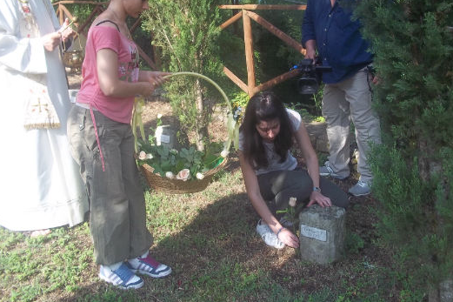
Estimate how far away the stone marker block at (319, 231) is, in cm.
268.2
